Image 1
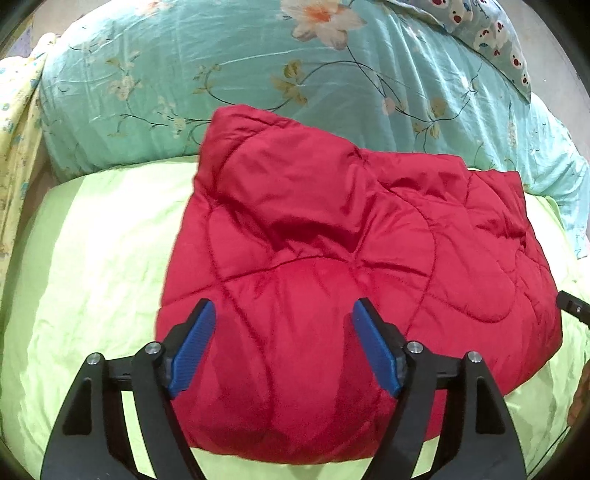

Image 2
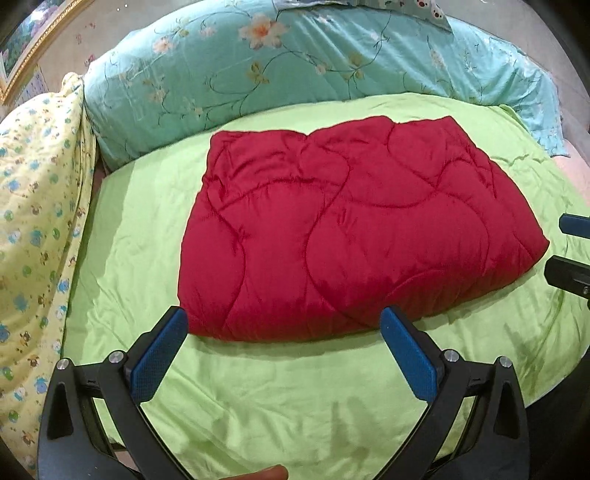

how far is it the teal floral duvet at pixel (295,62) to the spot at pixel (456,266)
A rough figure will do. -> 21 inches.
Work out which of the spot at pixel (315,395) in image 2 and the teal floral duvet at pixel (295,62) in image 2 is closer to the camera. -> The spot at pixel (315,395) in image 2.
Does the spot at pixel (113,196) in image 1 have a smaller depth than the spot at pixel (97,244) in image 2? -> Yep.
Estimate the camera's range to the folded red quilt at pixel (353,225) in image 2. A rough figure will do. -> 8 inches.
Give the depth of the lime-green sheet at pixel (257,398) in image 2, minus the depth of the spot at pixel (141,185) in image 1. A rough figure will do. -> -4 inches.
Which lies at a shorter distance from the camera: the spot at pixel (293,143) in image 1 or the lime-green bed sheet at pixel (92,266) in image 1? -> The spot at pixel (293,143) in image 1.
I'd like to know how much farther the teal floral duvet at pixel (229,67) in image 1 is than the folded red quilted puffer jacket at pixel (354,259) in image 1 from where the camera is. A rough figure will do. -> 3 inches.
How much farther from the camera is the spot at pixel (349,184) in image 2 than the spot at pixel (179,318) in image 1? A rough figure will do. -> 5 inches.
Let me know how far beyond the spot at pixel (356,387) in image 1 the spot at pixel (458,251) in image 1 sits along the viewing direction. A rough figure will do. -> 2 inches.
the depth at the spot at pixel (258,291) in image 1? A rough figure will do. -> 5 inches.
